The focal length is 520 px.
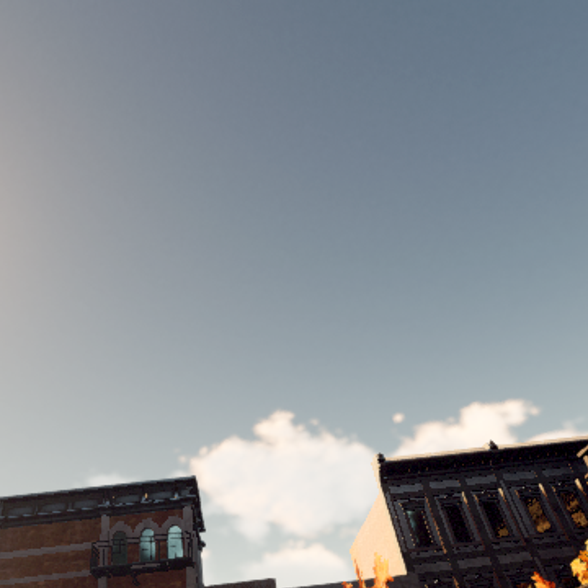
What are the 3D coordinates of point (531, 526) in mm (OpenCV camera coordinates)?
(9349, 9452, 24189)

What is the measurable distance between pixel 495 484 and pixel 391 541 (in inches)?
231

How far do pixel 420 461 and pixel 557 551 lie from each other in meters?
5.78

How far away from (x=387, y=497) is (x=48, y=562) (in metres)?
13.9

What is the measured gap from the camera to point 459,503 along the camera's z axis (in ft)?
79.9

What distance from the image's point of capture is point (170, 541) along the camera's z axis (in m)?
19.0

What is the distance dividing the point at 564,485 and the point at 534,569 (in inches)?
157

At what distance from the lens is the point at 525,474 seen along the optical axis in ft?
83.3

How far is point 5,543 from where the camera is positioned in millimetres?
18127

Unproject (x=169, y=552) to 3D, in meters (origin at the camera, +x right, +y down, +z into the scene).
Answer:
(-4.64, 9.13, 18.79)

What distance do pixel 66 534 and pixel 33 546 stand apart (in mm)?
1169

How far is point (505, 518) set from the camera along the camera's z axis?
954 inches

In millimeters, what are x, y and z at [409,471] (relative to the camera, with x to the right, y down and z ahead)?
(4684, 7696, 24773)

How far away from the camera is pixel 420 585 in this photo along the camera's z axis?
21065 mm

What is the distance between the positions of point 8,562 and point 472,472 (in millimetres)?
19142

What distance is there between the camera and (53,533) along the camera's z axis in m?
18.5

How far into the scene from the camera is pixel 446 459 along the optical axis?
2485cm

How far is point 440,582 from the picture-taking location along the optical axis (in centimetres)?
2234
